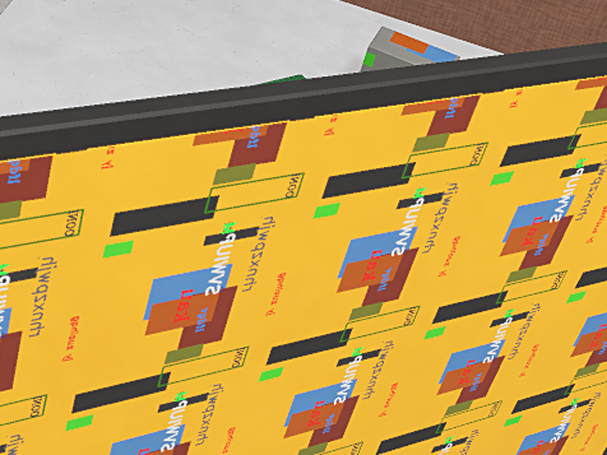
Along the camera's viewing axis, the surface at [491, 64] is forty-four centimetres out.
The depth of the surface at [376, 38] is one hundred twenty-one centimetres.
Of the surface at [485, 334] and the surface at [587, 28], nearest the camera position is the surface at [485, 334].
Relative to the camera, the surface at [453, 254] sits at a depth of forty-nine centimetres.
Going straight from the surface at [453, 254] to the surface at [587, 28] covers one hundred twelve centimetres.
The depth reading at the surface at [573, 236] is fifty-three centimetres.
